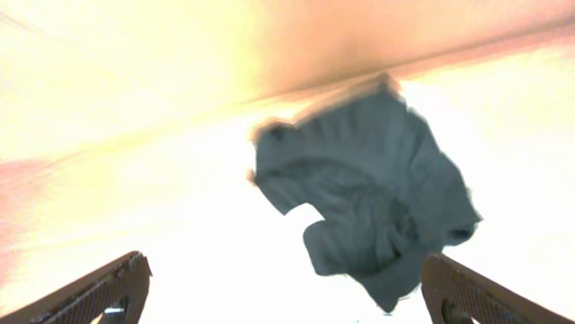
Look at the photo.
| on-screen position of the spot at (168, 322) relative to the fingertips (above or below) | below |
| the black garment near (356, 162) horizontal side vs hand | right |
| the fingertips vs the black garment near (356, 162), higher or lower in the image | lower |
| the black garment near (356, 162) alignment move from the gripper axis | right by 0.069 m, then down by 0.049 m |
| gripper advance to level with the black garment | 0.188 m |
